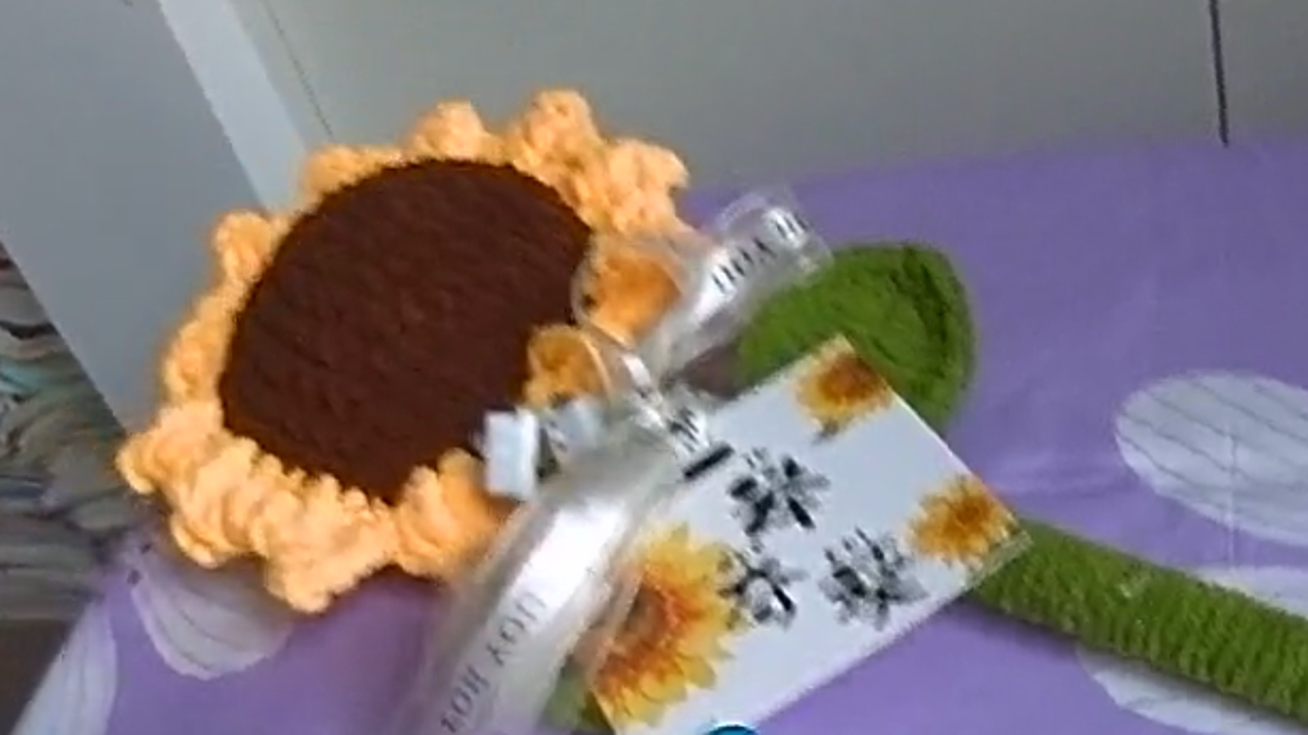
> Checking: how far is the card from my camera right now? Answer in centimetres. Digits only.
33.1
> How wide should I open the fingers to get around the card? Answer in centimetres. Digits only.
10.1
